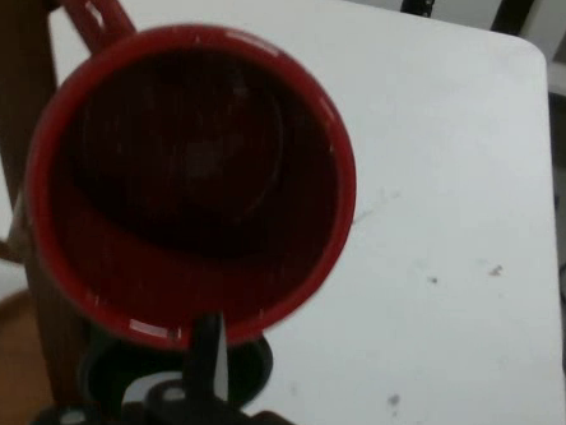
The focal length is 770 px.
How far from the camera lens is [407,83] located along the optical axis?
668 mm

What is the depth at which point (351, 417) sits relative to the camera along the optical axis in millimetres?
448

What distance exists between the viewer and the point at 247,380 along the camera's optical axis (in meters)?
0.358

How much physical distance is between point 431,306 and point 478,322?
3.1 centimetres

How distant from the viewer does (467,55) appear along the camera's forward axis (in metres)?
0.706

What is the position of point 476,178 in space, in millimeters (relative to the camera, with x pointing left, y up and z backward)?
(-148, 26, -597)

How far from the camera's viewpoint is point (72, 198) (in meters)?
0.278

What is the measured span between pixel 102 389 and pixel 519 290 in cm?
30.0

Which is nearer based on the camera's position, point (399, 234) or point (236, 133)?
point (236, 133)

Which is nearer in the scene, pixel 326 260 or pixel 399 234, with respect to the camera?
pixel 326 260

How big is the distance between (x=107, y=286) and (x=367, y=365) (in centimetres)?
25.9

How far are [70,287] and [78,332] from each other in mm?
139

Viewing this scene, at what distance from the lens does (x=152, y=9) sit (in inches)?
27.22

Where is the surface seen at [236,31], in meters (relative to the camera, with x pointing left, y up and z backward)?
(0.013, 0.051, -0.220)

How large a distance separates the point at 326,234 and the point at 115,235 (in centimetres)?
9.2

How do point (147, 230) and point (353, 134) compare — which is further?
point (353, 134)

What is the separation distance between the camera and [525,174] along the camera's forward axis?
60.5 centimetres

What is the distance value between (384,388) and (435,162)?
0.690 ft

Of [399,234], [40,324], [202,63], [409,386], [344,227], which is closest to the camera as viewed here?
[344,227]

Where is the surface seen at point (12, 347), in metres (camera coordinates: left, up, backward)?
(0.154, -0.077, -0.437)

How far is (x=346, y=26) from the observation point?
714mm

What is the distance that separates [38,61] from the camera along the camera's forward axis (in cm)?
24.6

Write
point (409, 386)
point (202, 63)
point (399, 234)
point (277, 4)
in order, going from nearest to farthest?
point (202, 63), point (409, 386), point (399, 234), point (277, 4)
